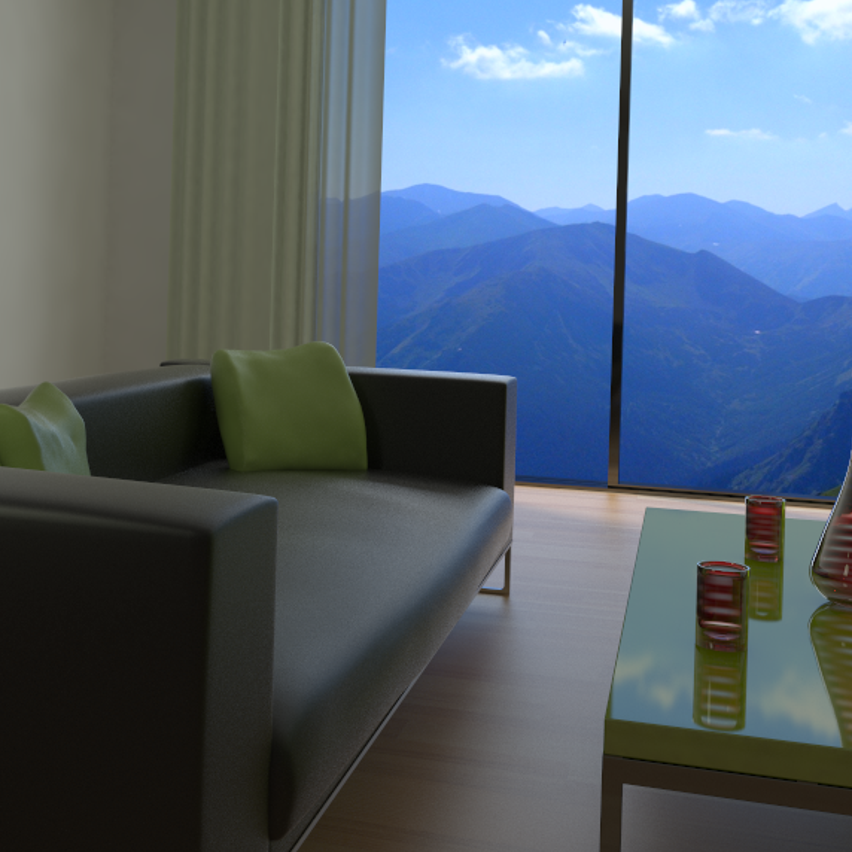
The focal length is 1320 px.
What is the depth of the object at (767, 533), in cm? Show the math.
Edge pixels: (765, 495), (765, 562)
True span ≈ 13.5 cm
Span in pixels = 562 - 495 = 67 px
Distance from the camera = focal length · true span / span in pixels = 1320 · 13.5 / 67 = 266.0 cm
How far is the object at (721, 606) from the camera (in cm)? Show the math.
Edge pixels: (722, 561), (721, 651)
True span ≈ 13.6 cm
Span in pixels = √((722 - 721)² + (651 - 561)²) = 90 px
Distance from the camera = focal length · true span / span in pixels = 1320 · 13.6 / 90 = 199.5 cm
